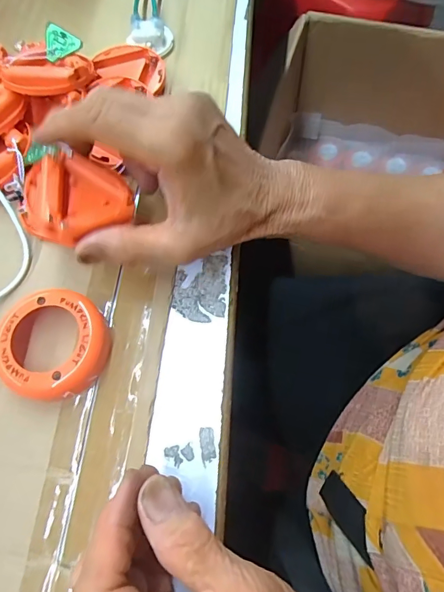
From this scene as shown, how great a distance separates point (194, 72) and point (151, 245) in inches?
7.41

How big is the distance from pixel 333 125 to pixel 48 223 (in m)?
0.730

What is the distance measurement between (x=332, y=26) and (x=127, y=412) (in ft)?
2.272

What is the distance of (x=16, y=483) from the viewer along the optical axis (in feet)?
0.791

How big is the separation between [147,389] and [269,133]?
0.684 metres

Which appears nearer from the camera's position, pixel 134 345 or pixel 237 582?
pixel 237 582

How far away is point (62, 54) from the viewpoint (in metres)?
0.307

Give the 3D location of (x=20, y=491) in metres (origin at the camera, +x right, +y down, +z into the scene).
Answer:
(-0.115, 0.112, 0.239)

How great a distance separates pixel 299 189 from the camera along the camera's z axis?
0.870 feet

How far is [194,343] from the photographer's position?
0.266 meters

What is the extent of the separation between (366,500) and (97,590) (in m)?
0.215

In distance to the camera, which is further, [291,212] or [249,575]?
[291,212]

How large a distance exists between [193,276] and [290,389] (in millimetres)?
184

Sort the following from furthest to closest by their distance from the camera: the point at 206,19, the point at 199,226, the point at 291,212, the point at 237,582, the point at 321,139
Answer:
the point at 321,139 > the point at 206,19 > the point at 291,212 > the point at 199,226 > the point at 237,582

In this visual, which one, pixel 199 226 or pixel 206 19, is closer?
pixel 199 226

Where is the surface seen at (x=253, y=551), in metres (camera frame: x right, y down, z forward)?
(0.026, 0.207, 0.340)

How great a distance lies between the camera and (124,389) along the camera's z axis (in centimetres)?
25.4

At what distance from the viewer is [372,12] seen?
789mm

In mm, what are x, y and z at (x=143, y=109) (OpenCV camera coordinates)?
(-42, -100, 224)

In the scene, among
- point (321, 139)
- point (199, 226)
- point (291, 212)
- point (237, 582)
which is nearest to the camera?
point (237, 582)

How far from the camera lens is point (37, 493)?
23.7 centimetres

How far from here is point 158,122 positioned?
0.714 feet

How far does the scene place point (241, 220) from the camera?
24.9 cm
